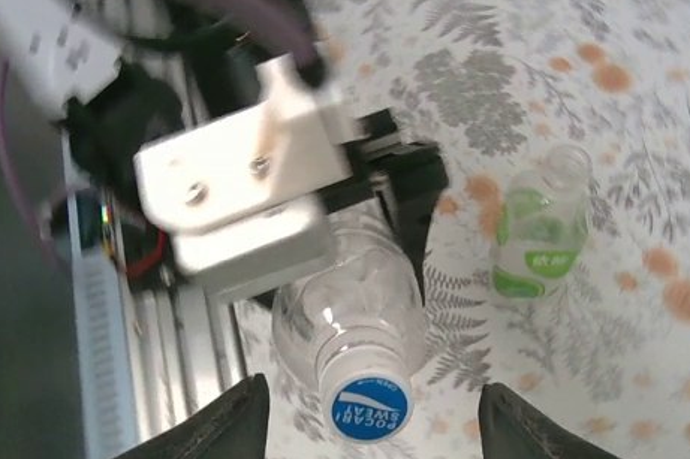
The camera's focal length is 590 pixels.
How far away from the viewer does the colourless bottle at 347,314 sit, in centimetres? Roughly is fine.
21 cm
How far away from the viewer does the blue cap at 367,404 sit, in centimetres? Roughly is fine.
18 cm
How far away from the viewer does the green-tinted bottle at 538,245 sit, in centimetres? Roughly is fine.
42 cm
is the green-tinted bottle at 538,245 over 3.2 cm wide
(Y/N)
Y
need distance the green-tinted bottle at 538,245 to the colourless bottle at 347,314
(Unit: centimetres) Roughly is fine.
25 cm
